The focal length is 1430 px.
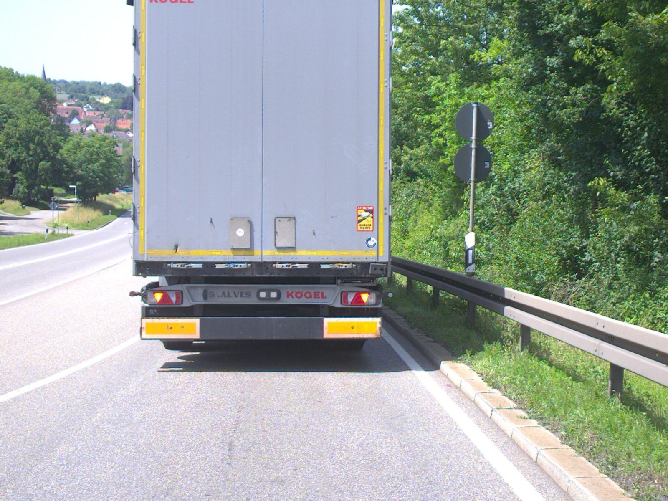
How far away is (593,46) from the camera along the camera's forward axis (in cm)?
2046

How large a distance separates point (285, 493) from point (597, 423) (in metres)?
2.68

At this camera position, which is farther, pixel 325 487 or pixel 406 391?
pixel 406 391

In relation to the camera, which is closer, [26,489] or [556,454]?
[26,489]

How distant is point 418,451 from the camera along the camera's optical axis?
378 inches

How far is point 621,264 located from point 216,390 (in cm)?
928

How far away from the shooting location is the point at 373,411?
1155 cm

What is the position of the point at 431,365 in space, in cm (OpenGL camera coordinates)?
(104, -121, -1524)

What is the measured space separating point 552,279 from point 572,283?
351 millimetres

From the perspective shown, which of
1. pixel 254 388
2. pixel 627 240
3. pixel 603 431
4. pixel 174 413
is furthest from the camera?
pixel 627 240

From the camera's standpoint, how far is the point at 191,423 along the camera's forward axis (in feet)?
35.2

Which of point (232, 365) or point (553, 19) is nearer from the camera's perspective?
point (232, 365)

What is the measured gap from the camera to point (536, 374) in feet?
40.0

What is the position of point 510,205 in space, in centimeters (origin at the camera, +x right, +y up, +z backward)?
(358, 90, -2906)

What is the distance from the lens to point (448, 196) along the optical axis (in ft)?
163

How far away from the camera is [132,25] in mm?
13949

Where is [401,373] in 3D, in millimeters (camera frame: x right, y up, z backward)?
(673, -1224, -14388)

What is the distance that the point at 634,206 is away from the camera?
62.8 ft

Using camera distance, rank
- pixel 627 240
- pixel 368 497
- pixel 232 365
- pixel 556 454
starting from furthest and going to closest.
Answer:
1. pixel 627 240
2. pixel 232 365
3. pixel 556 454
4. pixel 368 497

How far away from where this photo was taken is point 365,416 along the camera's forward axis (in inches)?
440

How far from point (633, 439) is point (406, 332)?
10444 mm

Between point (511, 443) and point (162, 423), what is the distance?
2.73 metres

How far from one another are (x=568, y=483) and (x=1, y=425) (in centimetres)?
458
